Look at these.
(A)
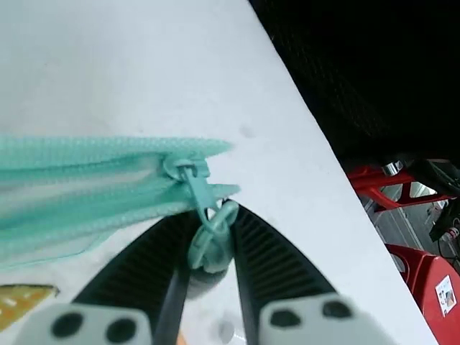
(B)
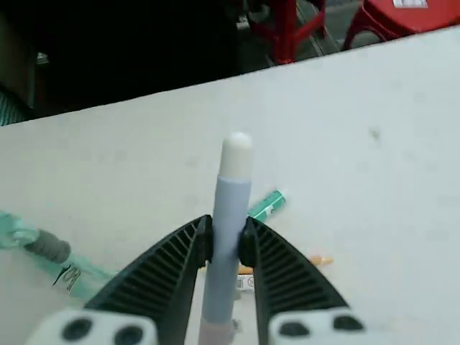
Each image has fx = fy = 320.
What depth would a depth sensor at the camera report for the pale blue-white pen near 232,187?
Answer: That's 13.0 centimeters.
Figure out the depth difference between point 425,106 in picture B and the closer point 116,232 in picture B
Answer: Just about 6.7 centimeters.
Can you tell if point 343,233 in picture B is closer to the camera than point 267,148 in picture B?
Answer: Yep.
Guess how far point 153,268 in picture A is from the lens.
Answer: Estimated at 10.0 centimeters.
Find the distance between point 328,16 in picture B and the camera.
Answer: That's 174.0 centimeters.
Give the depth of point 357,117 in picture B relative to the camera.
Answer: Roughly 48.9 centimeters from the viewpoint.
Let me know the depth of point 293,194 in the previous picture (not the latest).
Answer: 40.2 centimeters, roughly.
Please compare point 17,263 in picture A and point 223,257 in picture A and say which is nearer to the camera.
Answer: I'd say point 223,257 in picture A.
